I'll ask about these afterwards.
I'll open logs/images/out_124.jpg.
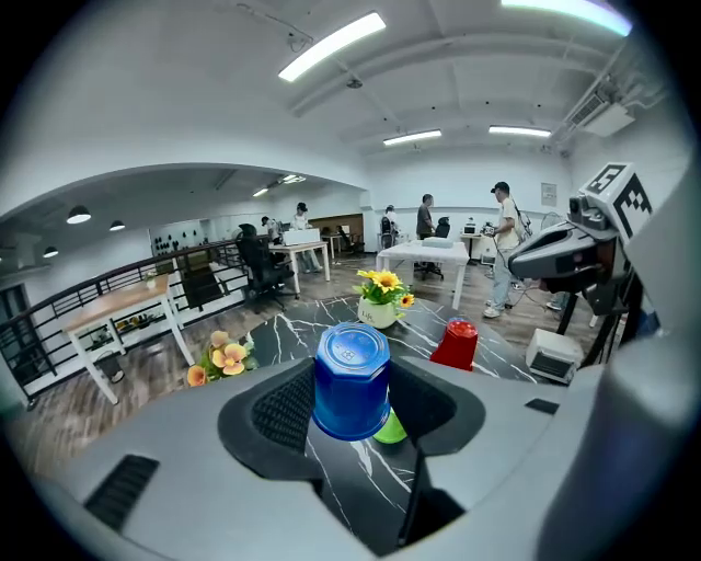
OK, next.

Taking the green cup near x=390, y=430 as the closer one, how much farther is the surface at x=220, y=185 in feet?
12.2 feet
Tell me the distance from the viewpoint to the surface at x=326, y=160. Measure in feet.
11.4 feet
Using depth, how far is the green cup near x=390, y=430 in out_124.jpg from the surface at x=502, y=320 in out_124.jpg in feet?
7.5 feet
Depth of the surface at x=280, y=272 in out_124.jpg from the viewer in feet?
7.4 feet
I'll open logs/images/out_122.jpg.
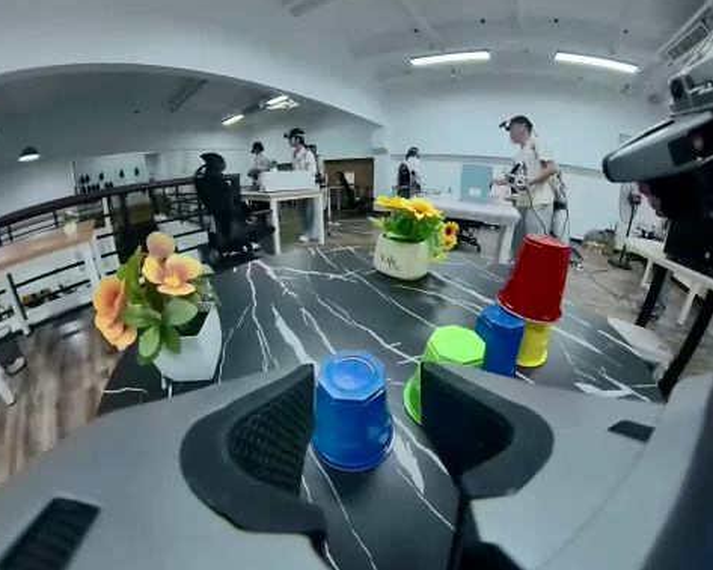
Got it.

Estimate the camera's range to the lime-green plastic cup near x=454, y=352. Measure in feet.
0.6 feet
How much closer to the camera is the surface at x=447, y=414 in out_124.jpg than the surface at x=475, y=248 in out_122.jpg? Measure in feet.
10.2 feet
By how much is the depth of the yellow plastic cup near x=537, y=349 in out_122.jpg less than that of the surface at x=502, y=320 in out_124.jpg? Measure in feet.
4.4 feet
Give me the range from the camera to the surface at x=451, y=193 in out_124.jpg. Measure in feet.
12.5 feet
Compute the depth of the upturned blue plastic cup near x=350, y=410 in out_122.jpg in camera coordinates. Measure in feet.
0.4 feet
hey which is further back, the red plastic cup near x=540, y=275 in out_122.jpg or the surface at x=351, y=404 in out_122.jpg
the red plastic cup near x=540, y=275 in out_122.jpg
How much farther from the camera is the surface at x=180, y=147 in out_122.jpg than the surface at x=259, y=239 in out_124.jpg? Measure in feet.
4.5 feet
